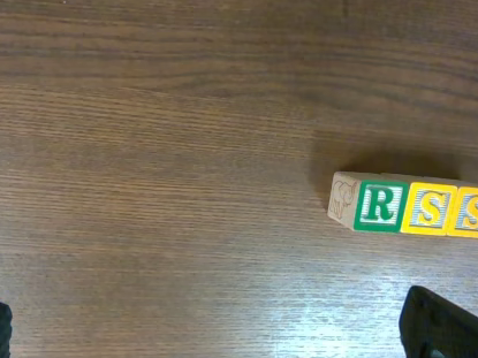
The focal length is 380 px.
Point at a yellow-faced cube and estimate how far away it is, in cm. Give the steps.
Position in the image: (427, 216)
Opposite edges: (424, 234), (434, 183)
Size in pixels = √((434 - 424)² + (234 - 183)²) = 52 px
Real size ≈ 3.0 cm
Depth = focal length × real size / size in pixels = 380 × 3.0 / 52 = 21.9 cm
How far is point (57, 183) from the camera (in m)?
0.216
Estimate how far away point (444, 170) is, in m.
0.245
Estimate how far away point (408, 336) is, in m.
0.089
